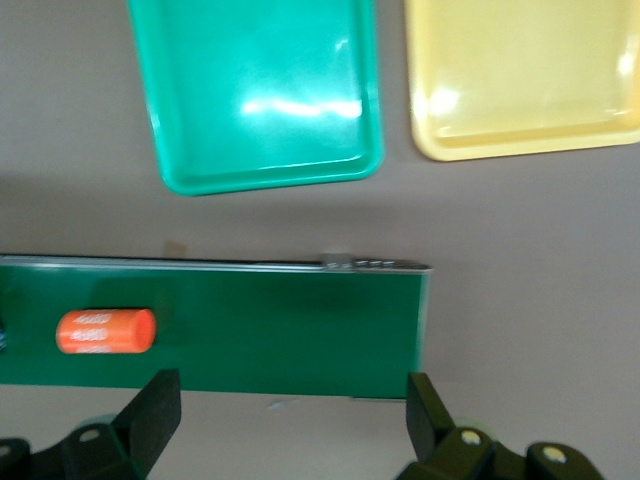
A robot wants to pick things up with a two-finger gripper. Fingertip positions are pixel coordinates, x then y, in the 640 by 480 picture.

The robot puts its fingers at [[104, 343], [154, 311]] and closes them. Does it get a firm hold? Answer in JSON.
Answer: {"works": false, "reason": "finger_hits_object"}

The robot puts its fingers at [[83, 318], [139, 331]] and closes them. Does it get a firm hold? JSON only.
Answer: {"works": false, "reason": "too_narrow"}

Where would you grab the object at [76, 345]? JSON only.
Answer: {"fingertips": [[105, 294], [113, 354]]}

